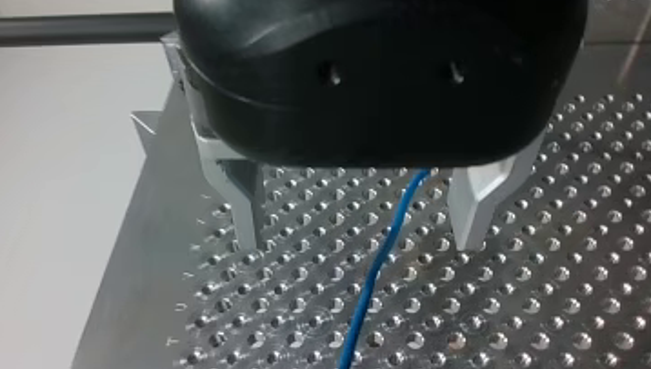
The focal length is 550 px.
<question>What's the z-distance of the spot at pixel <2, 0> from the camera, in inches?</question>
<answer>Approximately 68.9 inches.</answer>
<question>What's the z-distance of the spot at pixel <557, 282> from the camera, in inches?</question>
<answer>Approximately 11.4 inches.</answer>
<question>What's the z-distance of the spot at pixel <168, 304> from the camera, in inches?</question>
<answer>Approximately 11.7 inches.</answer>
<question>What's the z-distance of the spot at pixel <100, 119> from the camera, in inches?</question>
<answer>Approximately 60.3 inches.</answer>
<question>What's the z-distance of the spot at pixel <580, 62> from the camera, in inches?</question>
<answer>Approximately 16.9 inches.</answer>
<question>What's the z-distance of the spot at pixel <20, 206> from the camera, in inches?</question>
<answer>Approximately 52.4 inches.</answer>
